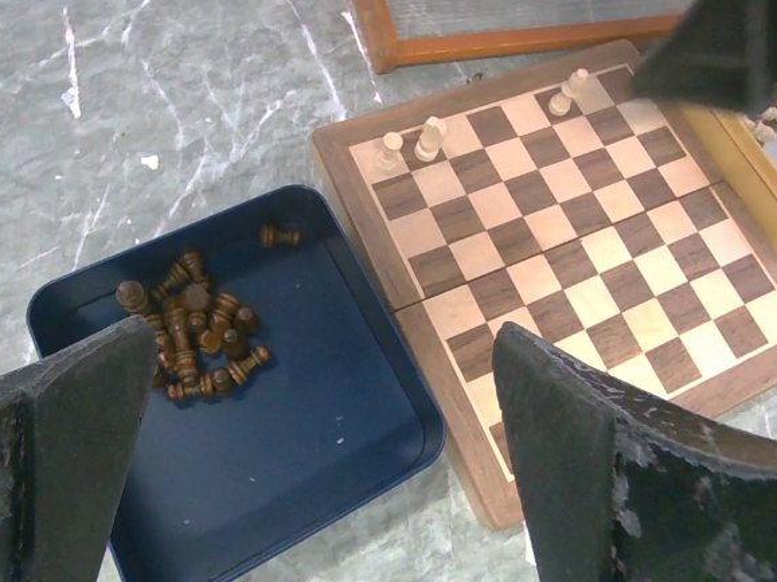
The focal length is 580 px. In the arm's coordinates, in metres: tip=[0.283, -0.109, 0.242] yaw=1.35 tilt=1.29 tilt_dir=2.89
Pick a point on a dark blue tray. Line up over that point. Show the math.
Dark blue tray: pixel (261, 461)
Going straight down, the gripper lands at: (287, 434)
Gap right in the picture ≈ -0.015 m
Gap up in the picture ≈ -0.017 m
Picture right, in the arm's axes = (cos(yaw), sin(yaw)) = (cos(1.35), sin(1.35)) = (0.219, 0.976)
Picture up, in the arm's axes = (-sin(yaw), cos(yaw)) = (-0.976, 0.219)
Move = gap right · picture right + gap up · picture up = -0.015 · (0.219, 0.976) + (-0.017) · (-0.976, 0.219) = (0.013, -0.018) m
Target = tip + move = (0.283, -0.109) + (0.013, -0.018) = (0.296, -0.127) m
Length of the move = √(0.013² + (-0.018)²) = 0.022 m
Lined up to begin with (within 0.02 m)? 0.022 ≥ 0.02, so no
